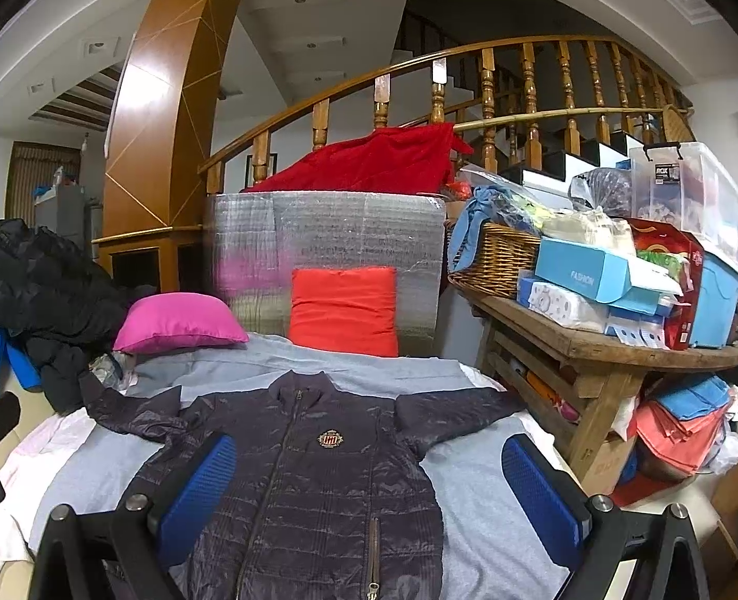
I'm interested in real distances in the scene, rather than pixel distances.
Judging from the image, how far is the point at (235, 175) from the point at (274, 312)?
270 cm
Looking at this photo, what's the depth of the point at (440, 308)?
137 cm
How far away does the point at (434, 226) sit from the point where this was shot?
124 cm
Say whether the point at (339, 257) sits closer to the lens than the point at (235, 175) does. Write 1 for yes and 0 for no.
1
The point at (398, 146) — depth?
123 cm
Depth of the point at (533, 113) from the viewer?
124 cm
